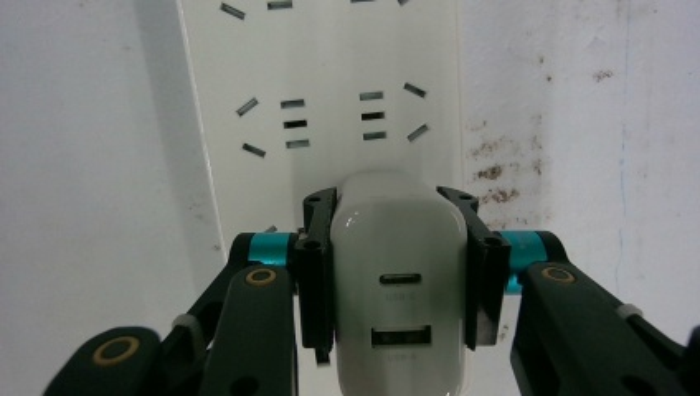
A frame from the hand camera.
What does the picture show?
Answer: A black gripper with teal parts holds a white charger with two ports over a white power strip, on a pale surface with some brown stains.
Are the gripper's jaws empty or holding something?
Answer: Holding something
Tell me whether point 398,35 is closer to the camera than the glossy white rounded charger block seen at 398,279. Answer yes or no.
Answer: no
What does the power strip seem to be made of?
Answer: It seems to be made of white plastic.
